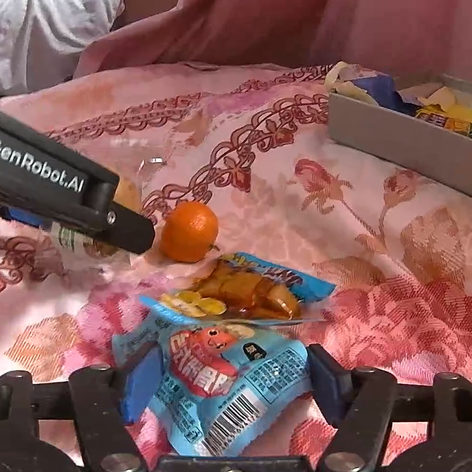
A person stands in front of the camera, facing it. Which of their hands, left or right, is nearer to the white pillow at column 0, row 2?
Right

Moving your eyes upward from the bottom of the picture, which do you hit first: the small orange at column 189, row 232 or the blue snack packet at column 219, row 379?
The blue snack packet

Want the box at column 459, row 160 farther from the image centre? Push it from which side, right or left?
Left

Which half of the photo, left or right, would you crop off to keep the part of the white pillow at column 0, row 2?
Right

